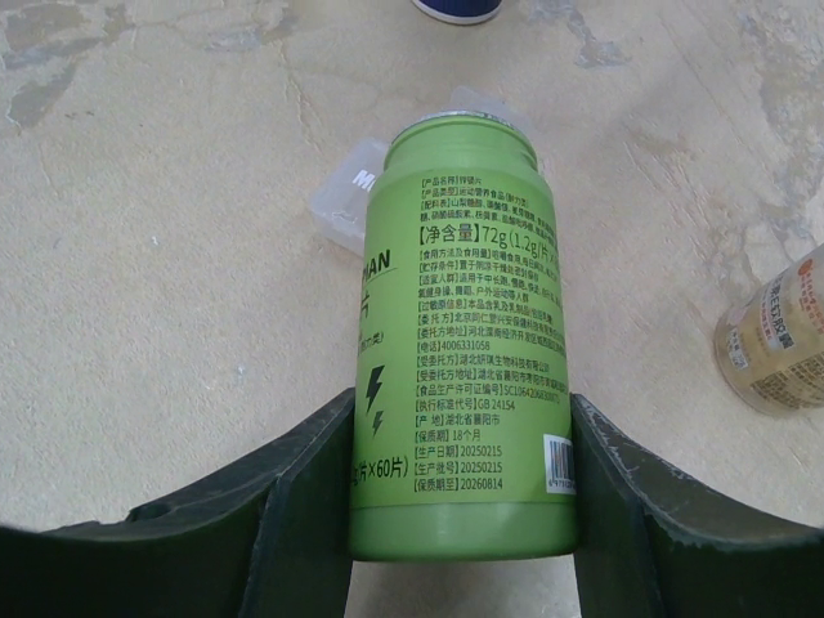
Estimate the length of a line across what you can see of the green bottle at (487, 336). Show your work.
Actual size ≈ 4.6 cm
Edge pixels: (358, 336), (564, 336)
Size in pixels = 564 − 358 = 206 px
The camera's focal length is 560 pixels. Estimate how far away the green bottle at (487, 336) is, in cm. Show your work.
Depth = focal length × actual size / size in pixels = 560 × 4.6 / 206 = 12.5 cm
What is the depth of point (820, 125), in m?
0.305
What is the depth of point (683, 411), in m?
0.211
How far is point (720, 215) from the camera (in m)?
0.259
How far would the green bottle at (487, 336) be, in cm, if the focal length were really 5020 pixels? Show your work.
Depth = focal length × actual size / size in pixels = 5020 × 4.6 / 206 = 112.1 cm
